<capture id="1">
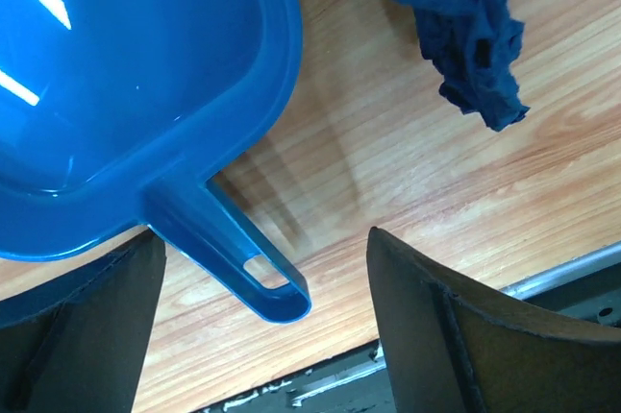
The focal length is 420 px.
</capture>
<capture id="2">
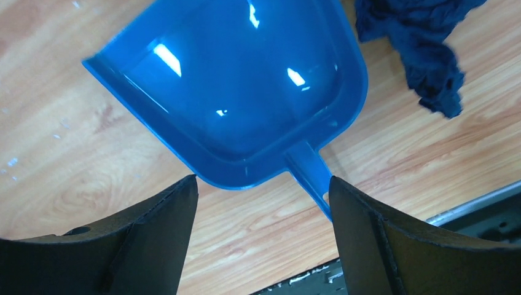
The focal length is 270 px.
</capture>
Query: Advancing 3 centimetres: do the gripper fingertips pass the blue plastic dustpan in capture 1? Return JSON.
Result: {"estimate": true}
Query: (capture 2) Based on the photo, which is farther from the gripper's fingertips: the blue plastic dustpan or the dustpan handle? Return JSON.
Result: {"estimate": "blue plastic dustpan"}
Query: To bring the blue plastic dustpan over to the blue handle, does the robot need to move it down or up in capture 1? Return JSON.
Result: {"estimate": "down"}
